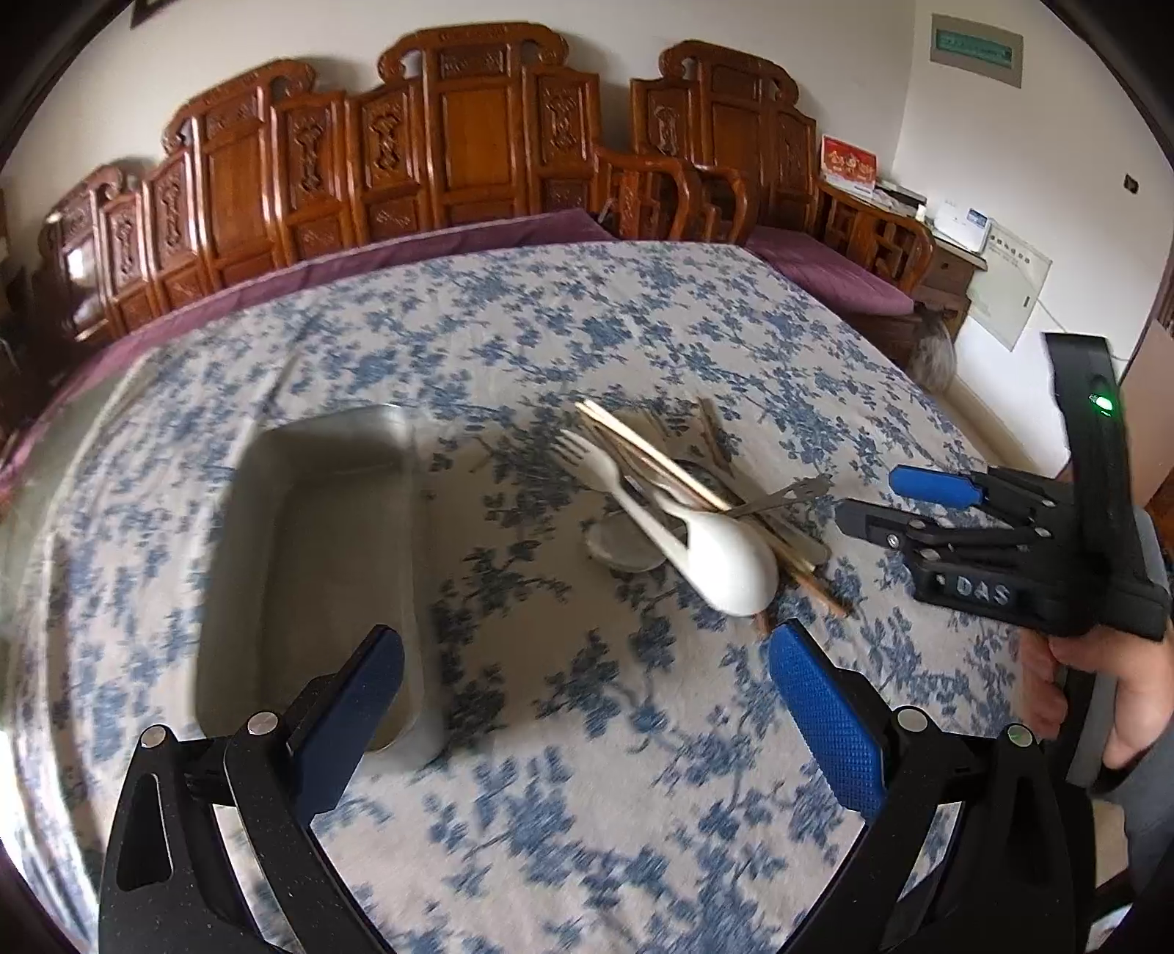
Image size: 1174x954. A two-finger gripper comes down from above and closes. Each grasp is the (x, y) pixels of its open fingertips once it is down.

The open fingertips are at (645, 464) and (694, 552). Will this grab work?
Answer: No

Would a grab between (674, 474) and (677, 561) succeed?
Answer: No

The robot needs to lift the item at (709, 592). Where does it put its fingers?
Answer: [[605, 522], [708, 481]]

